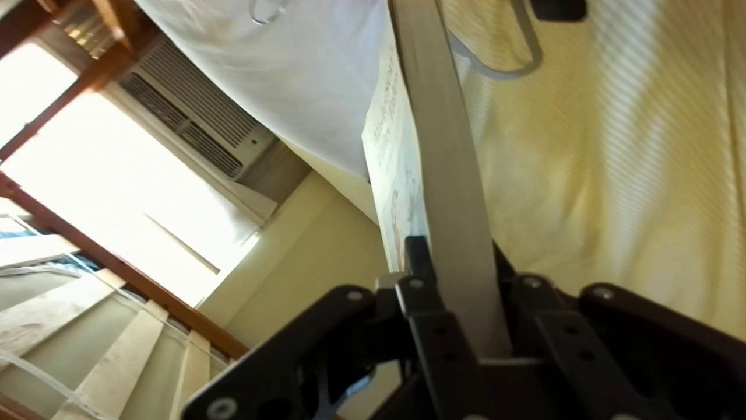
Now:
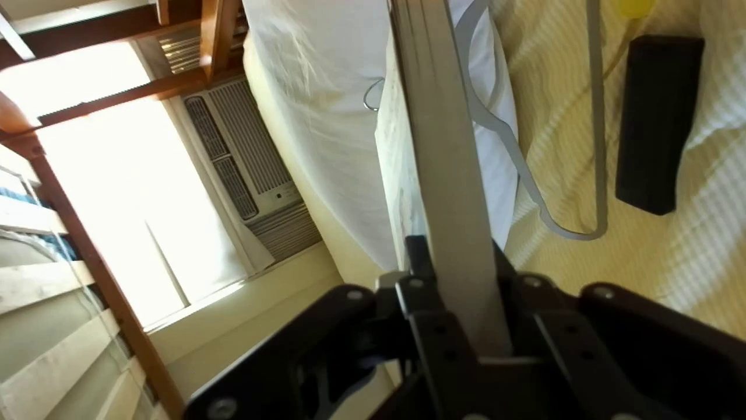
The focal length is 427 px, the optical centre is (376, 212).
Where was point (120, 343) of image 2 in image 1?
[173, 324]
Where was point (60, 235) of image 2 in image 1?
[74, 254]
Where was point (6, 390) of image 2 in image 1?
[80, 393]
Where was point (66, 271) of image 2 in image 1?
[93, 282]
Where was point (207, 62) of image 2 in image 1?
[120, 34]
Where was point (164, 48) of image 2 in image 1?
[73, 35]
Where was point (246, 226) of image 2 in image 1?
[237, 182]
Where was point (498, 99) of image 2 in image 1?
out of view
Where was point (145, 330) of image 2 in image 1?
[192, 306]
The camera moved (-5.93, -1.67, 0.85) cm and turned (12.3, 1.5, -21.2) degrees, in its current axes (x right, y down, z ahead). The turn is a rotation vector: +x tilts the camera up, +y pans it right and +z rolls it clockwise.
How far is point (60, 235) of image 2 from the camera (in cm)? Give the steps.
Match in image 1: (74, 254)
Lens distortion: small
Without the rotation = (74, 254) rotated by (-12.3, -1.5, 21.2) degrees = (40, 228)
Parallax in x = 40 - 60 = -20 px
Pixels from centre = 40 - 376 = -336 px
Depth = (focal length * move right - pixels from centre * move ahead) / parallax = (427 * (-5.93) - (-336) * 0.85) / (-20) = (-2532.11 - (-285.6)) / (-20) = -2246.51 / (-20) = 112.3 cm
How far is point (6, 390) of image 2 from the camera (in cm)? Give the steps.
Match in image 1: (80, 393)
Lens distortion: small
Without the rotation = (80, 393) rotated by (-12.3, -1.5, 21.2) degrees = (-35, 373)
Parallax in x = -35 - 6 = -41 px
Pixels from centre = -35 - 376 = -411 px
Depth = (focal length * move right - pixels from centre * move ahead) / parallax = (427 * (-5.93) - (-411) * 0.85) / (-41) = (-2532.11 - (-349.35)) / (-41) = -2182.76 / (-41) = 53.2 cm
